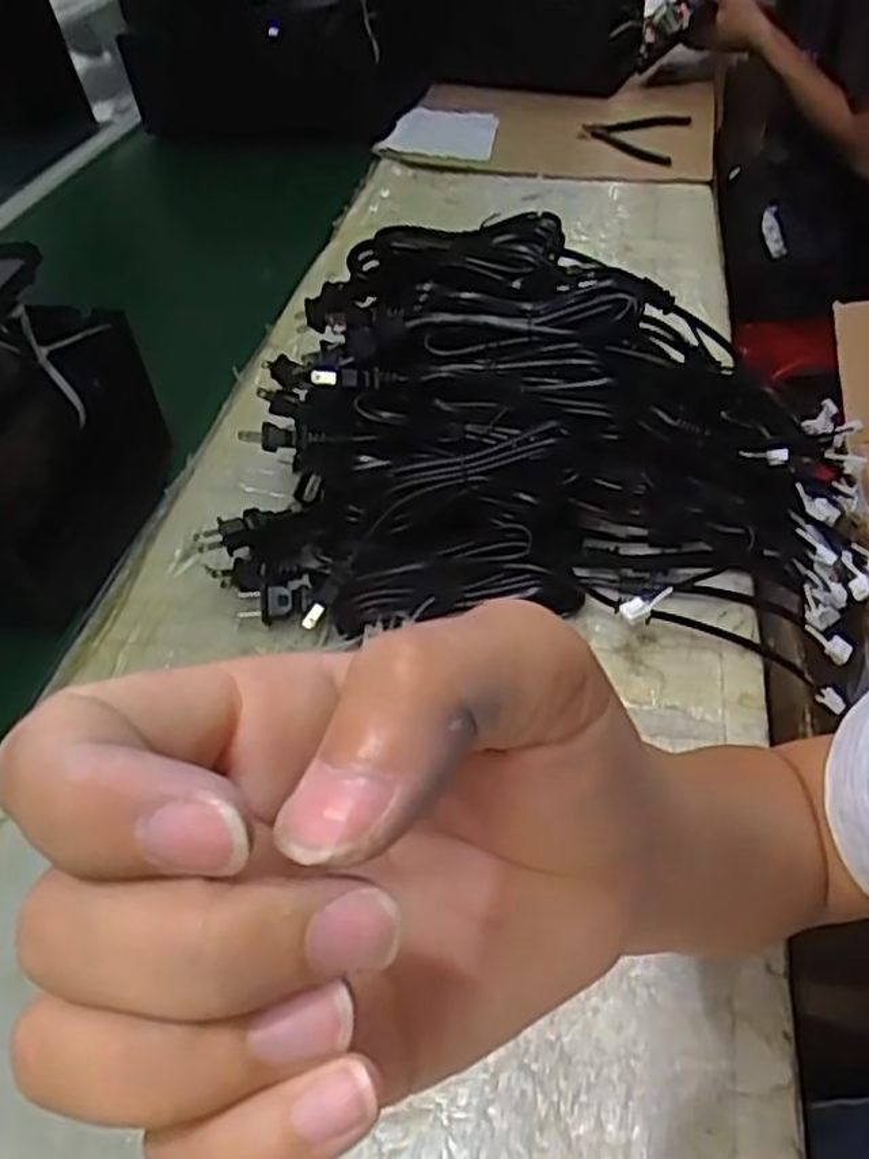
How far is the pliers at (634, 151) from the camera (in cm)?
114.7
